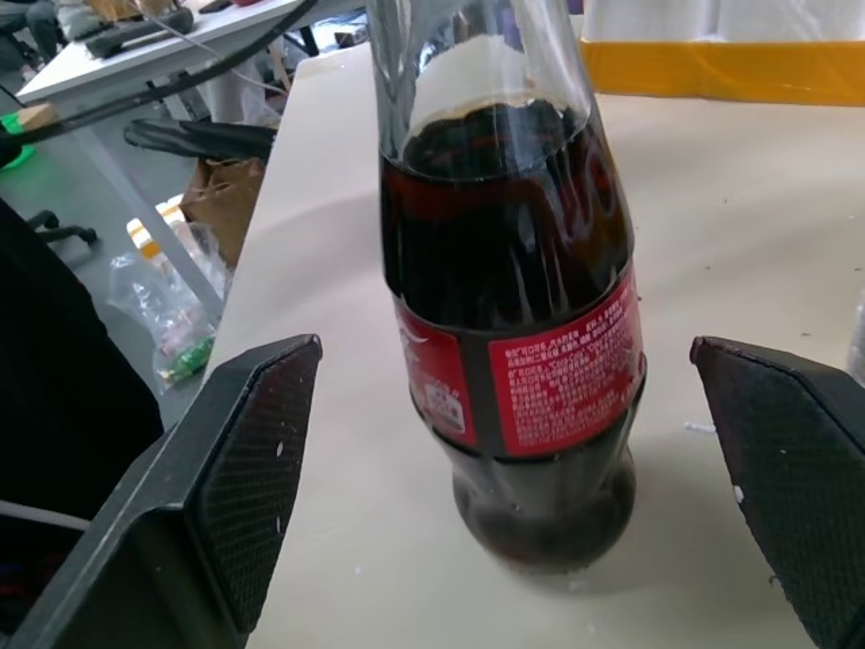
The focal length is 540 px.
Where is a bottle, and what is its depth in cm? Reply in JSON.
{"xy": [508, 233], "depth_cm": 8.9}
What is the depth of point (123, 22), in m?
1.048
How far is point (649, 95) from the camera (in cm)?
35.4
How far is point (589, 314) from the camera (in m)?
0.095
